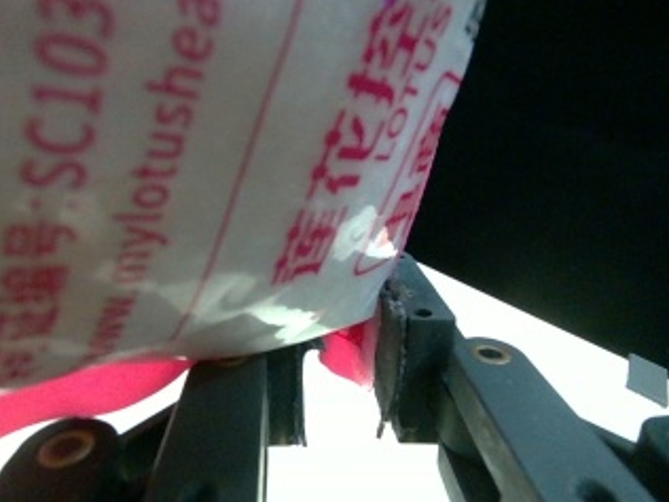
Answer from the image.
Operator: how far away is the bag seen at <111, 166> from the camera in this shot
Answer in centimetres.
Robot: I'd say 4.1 centimetres.
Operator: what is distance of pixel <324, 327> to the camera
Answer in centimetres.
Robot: 7.8 centimetres from the camera.
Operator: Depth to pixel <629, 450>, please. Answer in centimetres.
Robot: It's 6.5 centimetres away.
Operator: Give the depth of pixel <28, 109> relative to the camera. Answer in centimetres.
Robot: It's roughly 3.5 centimetres from the lens.
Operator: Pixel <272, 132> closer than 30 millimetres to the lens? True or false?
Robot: False
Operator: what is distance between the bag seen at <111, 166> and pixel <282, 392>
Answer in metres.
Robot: Roughly 0.053 metres in a straight line.
